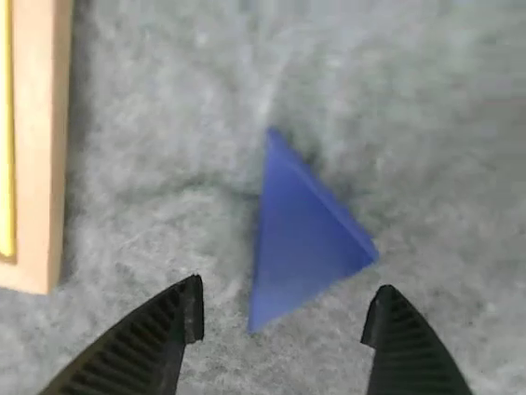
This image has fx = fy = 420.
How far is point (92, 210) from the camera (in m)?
0.128
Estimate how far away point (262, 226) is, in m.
0.117
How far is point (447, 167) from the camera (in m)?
0.113
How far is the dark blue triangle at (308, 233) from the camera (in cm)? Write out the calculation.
Physical size ≈ 3.2 cm
Endpoints: (259, 229), (370, 240)
Apparent size = √((370 - 259)² + (240 - 229)²) = 112 px
Distance from the camera = focal length × physical size / apparent size = 420 × 3.2 / 112 = 12.0 cm
